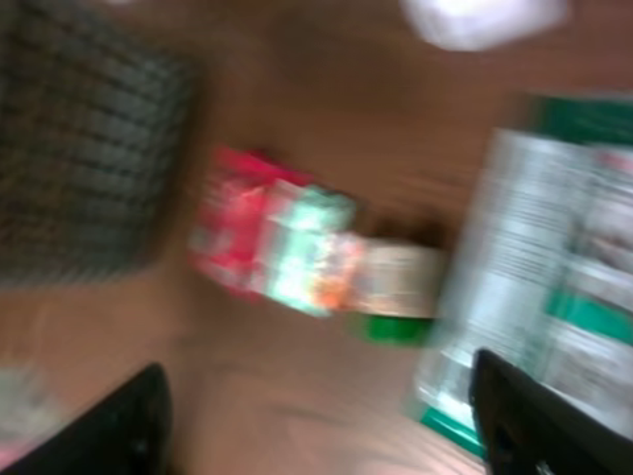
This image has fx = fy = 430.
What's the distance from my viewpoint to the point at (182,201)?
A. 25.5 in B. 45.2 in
A
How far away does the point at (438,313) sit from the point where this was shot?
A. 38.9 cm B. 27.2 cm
A
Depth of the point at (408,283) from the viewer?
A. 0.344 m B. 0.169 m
A
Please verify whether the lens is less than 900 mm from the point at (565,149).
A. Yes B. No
A
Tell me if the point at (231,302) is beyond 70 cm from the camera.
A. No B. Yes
A
